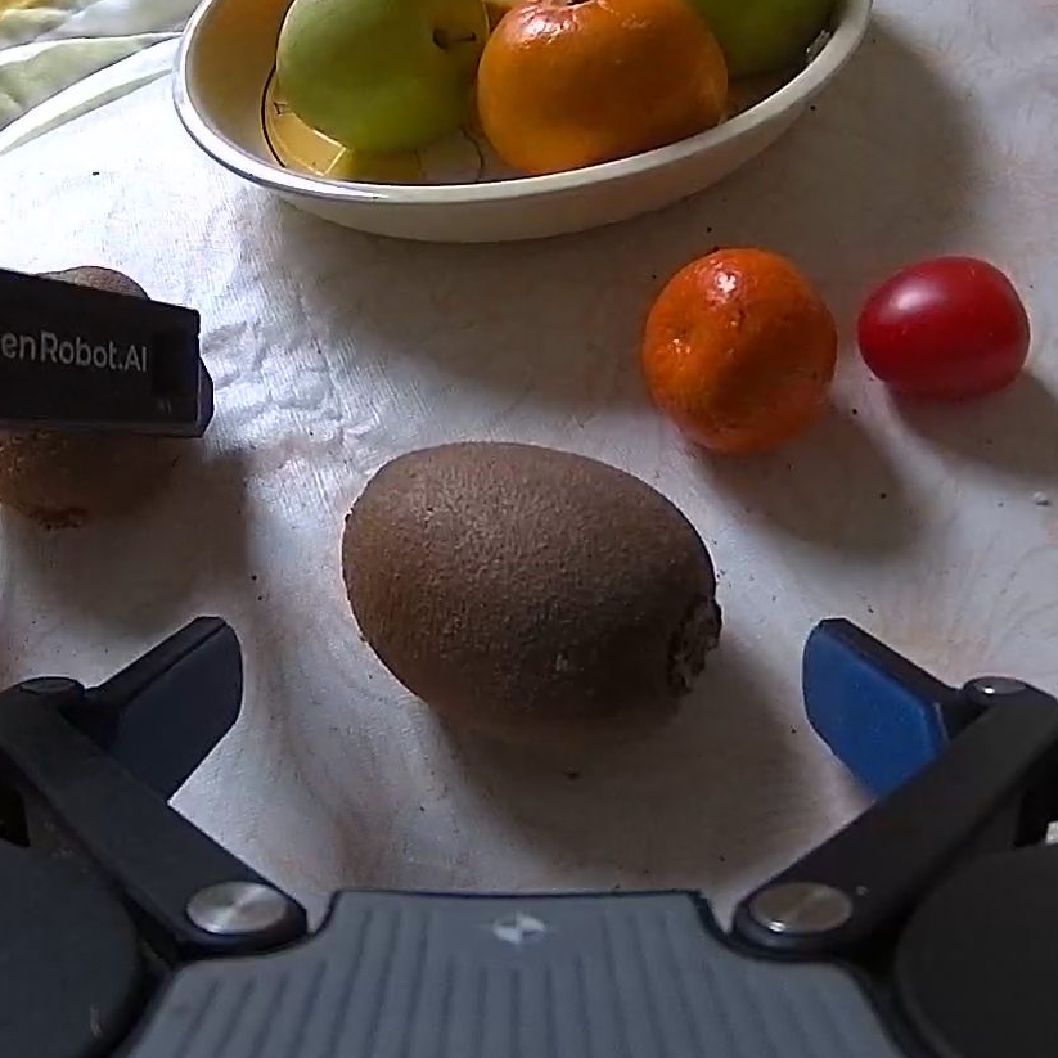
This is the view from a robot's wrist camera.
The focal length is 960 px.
> Hey, how wide's the plain kiwi at (526,585), in inches? Digits only.
2
> The plain kiwi at (526,585) or the cream ceramic bowl: which one is farther away from the camera?
cream ceramic bowl
